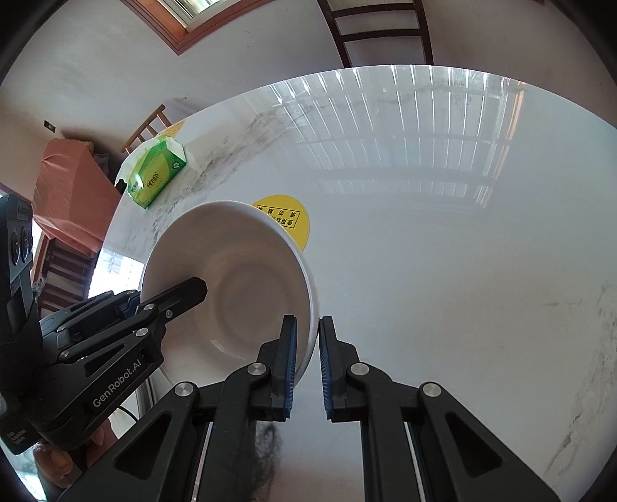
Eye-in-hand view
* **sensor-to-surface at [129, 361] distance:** 3.0 inches
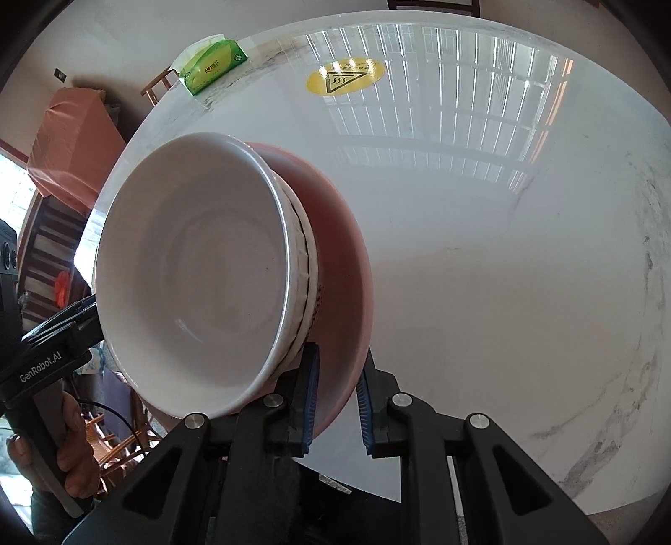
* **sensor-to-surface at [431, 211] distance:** 6.6 inches
